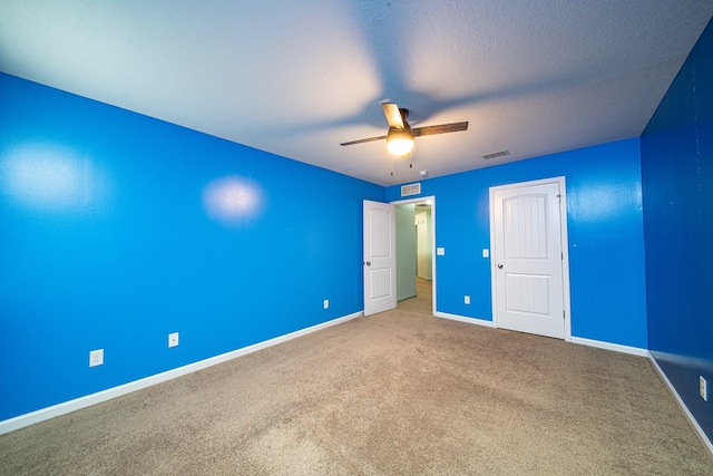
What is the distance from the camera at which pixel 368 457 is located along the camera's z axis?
145 centimetres

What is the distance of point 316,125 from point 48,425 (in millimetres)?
3135

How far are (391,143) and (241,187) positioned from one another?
1908 millimetres

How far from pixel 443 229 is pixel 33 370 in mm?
4763

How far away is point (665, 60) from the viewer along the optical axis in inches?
63.7

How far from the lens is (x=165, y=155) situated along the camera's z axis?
2.38 metres

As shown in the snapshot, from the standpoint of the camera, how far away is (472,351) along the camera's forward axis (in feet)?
9.44

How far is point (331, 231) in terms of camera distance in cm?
397

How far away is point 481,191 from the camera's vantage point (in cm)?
391

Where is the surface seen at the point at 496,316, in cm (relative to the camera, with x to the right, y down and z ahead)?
(213, 119, 371)

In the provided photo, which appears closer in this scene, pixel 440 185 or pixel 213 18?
pixel 213 18

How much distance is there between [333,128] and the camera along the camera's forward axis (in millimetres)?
2512

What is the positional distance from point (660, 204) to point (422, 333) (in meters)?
2.75

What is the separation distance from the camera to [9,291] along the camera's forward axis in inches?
66.8

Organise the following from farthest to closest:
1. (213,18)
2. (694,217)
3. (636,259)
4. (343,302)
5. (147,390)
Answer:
(343,302), (636,259), (147,390), (694,217), (213,18)

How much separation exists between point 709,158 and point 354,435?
272 centimetres

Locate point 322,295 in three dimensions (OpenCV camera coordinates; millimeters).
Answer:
(-527, 899, 3787)

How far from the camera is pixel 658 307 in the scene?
7.54ft

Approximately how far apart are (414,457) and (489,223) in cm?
330

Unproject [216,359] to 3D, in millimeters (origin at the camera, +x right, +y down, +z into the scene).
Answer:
(-1523, 1323, 2658)

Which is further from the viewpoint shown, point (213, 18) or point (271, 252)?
point (271, 252)

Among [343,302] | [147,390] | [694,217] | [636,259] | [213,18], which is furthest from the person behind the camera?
[343,302]

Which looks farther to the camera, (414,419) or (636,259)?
(636,259)
